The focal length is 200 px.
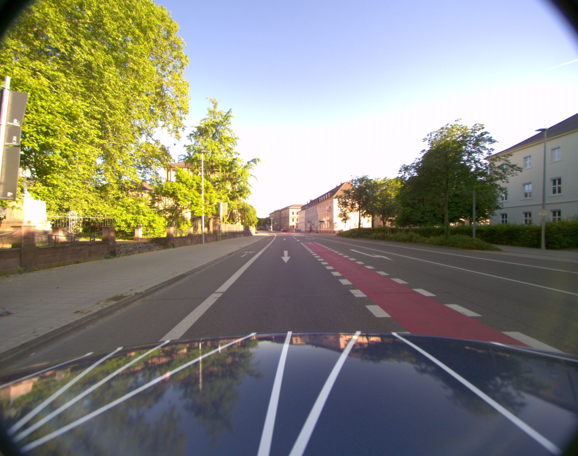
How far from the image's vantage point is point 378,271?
7.46 meters

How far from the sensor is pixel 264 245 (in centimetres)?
1962

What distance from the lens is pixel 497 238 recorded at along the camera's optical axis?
692 inches

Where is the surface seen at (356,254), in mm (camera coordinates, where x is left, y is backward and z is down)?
(-4015, -12212, 1448)

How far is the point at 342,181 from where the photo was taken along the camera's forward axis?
2760 inches

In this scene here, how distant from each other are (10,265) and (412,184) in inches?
896

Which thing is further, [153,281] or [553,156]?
[553,156]

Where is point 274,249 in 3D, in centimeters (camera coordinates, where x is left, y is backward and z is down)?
(121, -1553, 150)

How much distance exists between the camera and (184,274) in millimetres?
7285

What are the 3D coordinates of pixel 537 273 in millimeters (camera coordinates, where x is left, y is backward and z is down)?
(-8717, -7161, 1527)

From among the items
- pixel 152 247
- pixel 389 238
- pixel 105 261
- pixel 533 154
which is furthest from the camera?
pixel 533 154

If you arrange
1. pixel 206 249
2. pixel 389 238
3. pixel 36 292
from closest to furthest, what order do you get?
pixel 36 292 → pixel 206 249 → pixel 389 238

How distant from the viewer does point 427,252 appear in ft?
43.2

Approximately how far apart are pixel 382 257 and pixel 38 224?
19.6m

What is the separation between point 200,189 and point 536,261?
74.3 feet

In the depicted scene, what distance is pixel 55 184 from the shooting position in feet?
22.7

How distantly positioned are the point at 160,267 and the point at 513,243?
83.5ft

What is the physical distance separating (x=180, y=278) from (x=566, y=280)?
12.0 meters

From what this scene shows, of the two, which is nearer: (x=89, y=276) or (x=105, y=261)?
(x=89, y=276)

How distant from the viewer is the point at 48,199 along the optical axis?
6.67 meters

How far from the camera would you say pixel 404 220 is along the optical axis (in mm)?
31514

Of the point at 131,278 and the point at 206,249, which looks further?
the point at 206,249

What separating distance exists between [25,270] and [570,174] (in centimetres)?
4671
